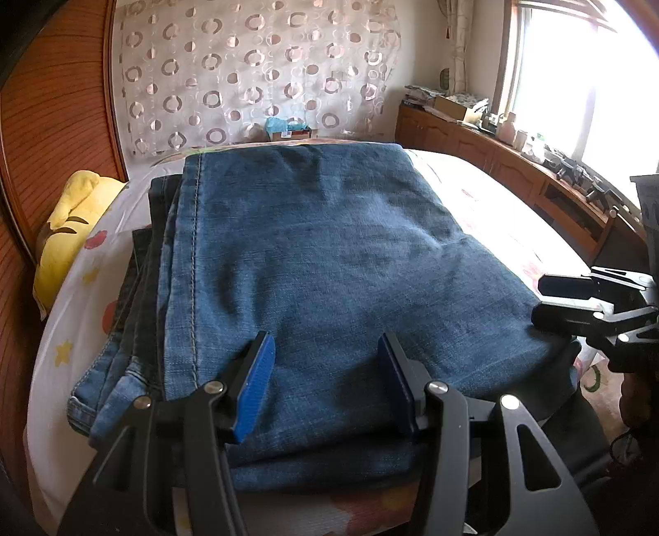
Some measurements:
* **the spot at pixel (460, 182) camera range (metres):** 0.368
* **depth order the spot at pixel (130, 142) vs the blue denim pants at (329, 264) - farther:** spot at pixel (130, 142)
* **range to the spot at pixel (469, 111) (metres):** 1.297
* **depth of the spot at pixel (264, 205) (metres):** 0.169
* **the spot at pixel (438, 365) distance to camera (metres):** 0.111
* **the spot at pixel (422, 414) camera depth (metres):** 0.066
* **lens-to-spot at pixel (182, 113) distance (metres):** 1.406
